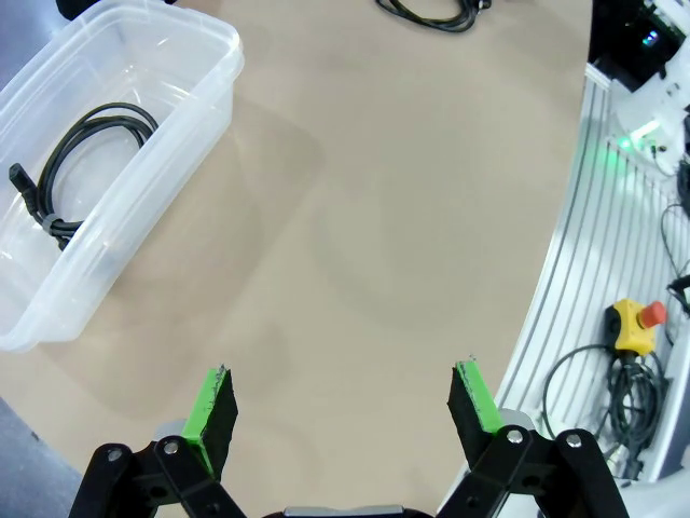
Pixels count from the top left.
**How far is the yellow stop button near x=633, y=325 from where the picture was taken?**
Roughly 49.1 cm.

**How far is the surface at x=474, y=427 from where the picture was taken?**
Roughly 10.7 cm.

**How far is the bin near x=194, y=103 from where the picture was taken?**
Roughly 26.9 cm.

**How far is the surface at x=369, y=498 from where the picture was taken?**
Roughly 30.9 cm.

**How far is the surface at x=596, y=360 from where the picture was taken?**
Roughly 53.2 cm.

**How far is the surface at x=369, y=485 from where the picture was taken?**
Roughly 31.2 cm.

